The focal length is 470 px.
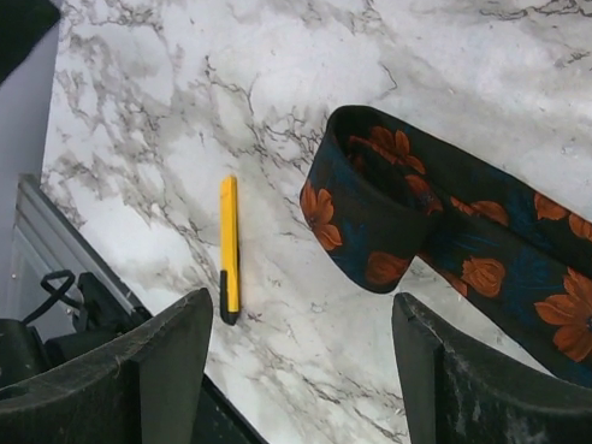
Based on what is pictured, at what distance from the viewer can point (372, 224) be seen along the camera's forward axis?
195 mm

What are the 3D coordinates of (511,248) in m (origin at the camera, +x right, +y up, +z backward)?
(0.091, -0.011, -0.194)

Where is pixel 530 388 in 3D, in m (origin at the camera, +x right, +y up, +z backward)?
(0.037, -0.026, -0.071)

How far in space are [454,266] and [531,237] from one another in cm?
3.5

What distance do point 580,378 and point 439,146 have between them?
0.384 ft

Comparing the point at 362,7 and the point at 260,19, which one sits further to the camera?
the point at 260,19

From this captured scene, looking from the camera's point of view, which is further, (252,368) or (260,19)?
(252,368)

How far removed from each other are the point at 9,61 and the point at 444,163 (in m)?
0.18

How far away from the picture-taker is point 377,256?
0.650 feet

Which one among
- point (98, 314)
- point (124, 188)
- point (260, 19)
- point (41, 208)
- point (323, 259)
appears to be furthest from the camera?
point (41, 208)

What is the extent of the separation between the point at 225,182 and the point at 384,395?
173 millimetres

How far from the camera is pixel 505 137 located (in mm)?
206

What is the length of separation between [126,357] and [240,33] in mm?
270

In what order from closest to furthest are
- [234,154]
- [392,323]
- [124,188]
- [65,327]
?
[392,323] → [234,154] → [124,188] → [65,327]

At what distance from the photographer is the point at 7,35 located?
0.565ft

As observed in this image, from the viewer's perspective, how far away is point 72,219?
0.51 meters

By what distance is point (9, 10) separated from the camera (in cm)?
16.7

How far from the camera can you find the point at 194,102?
1.166 feet

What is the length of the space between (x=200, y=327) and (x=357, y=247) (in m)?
0.09

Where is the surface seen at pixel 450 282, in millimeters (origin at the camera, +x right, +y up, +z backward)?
(74, -29, -221)

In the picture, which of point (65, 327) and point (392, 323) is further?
point (65, 327)

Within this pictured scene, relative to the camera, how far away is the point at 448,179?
219 mm

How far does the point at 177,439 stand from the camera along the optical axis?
0.382 feet
